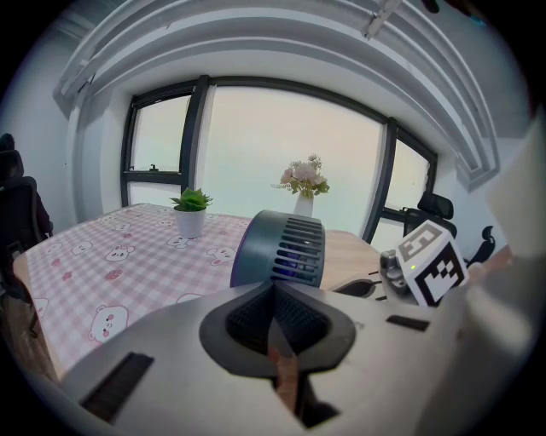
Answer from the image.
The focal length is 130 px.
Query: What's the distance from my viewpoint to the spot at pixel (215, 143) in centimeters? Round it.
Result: About 91 cm
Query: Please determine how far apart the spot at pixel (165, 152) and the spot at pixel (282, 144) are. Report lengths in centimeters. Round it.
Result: About 106 cm
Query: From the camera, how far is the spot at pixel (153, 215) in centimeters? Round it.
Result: About 49 cm
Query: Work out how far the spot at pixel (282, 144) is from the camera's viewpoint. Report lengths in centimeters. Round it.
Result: About 92 cm
